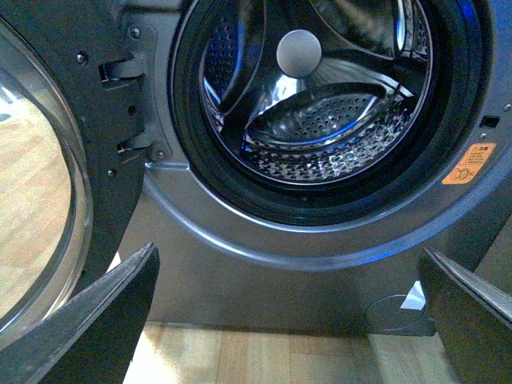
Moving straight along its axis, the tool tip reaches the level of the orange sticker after 0.31 meters.
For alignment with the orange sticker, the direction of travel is right.
